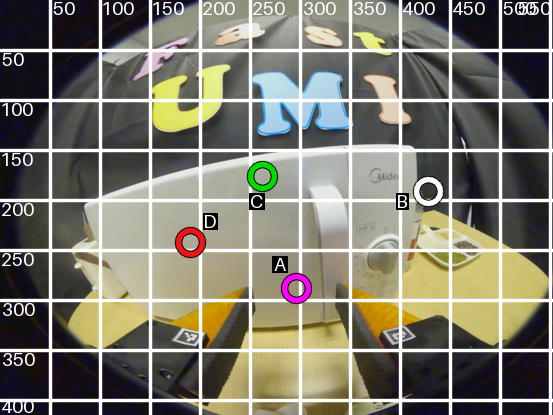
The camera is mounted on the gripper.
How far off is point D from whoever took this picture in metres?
0.162 metres
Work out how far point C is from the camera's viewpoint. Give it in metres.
0.143 metres
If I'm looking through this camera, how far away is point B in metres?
0.605 metres
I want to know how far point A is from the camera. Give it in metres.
0.175 metres
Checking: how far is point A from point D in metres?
0.120 metres
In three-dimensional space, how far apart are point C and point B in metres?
0.822 metres
